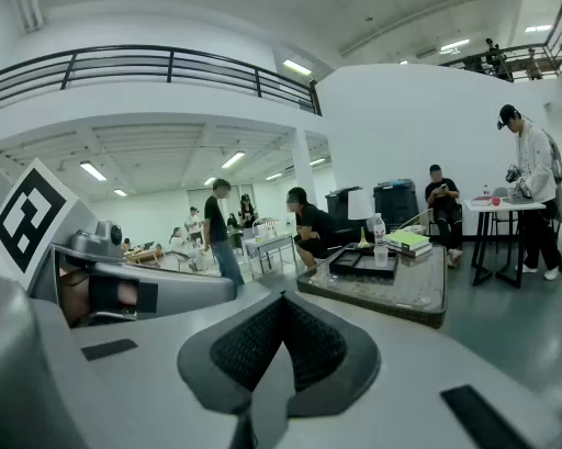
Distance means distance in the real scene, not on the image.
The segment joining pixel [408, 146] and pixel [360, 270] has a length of 274 cm.
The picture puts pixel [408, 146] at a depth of 218 cm.
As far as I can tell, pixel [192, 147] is 314 cm from the camera.
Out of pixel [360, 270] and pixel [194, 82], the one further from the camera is pixel [194, 82].
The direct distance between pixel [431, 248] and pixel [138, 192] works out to 719 cm.
